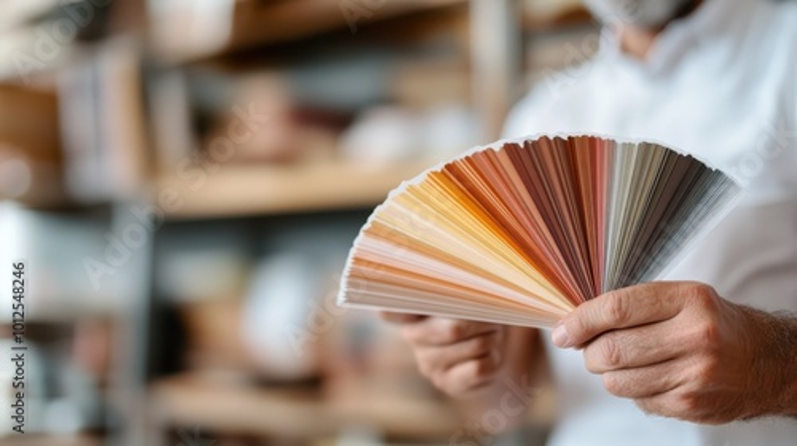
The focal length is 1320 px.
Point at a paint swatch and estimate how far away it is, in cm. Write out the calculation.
Position in the image: (533, 228)
Opposite edges: (345, 269), (737, 187)
Size in the image = √((737 − 345)² + (269 − 187)²) = 400 px
Actual size ≈ 31.0 cm
Distance = focal length × actual size / size in the image = 1320 × 31.0 / 400 = 102.3 cm
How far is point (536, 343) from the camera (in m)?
1.37
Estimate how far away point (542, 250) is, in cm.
102.4
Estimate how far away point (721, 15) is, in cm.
125.6
